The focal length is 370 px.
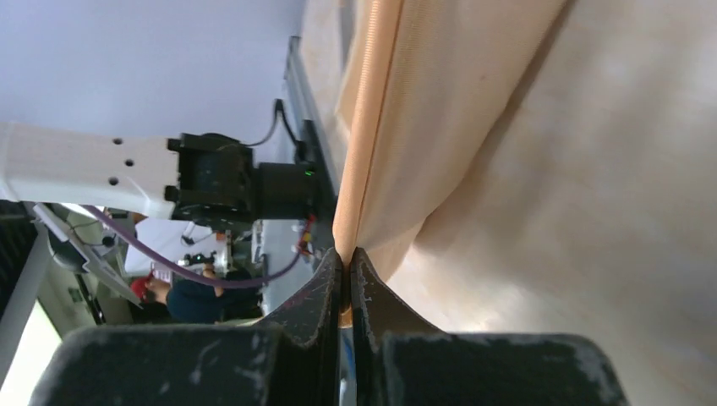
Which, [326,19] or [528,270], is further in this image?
[326,19]

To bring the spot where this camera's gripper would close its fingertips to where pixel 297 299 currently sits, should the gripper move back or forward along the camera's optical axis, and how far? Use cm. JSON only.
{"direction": "back", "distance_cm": 5.7}

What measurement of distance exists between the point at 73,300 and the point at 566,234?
5133 mm

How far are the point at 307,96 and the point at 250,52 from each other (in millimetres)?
184

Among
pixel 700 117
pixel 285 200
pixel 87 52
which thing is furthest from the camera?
pixel 87 52

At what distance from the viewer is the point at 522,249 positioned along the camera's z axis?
0.139 metres

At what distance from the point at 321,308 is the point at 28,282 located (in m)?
5.026

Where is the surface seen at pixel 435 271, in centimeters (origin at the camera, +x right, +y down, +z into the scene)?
(4.1, 3.6, 19.6)

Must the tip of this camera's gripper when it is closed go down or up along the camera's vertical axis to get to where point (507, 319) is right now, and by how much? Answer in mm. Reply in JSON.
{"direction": "down", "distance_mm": 25}

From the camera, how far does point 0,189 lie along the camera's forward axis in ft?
0.901

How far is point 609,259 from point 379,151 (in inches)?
3.08

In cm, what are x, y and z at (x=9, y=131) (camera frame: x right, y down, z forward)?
(-26.4, -5.6, 27.3)

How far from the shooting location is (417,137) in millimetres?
131

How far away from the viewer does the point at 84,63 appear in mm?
536

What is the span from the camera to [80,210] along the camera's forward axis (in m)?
0.339

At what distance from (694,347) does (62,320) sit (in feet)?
16.912

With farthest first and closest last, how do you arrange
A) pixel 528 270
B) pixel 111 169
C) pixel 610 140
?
1. pixel 111 169
2. pixel 528 270
3. pixel 610 140

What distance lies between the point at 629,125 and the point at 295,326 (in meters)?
0.104

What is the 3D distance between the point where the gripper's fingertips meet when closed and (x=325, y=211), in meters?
0.225

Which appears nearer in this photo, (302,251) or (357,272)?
(357,272)

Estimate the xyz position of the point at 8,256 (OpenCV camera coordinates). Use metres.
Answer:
(-3.495, 0.511, 3.610)

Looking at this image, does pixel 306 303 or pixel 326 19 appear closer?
pixel 306 303

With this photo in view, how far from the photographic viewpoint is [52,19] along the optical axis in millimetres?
489

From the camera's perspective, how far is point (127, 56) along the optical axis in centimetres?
54.4

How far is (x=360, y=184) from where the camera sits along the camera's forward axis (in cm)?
13.1

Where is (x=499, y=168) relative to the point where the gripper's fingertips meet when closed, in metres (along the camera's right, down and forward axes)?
(0.062, -0.036, 0.002)

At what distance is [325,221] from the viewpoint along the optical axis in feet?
1.214
